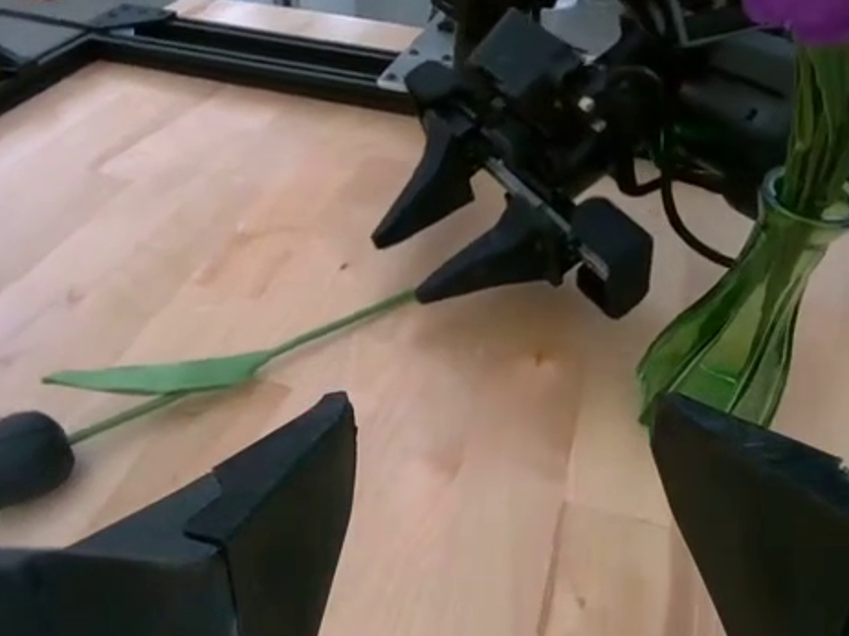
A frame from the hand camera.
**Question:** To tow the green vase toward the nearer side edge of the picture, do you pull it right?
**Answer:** yes

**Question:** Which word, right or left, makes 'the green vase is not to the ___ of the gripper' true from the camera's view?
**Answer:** left

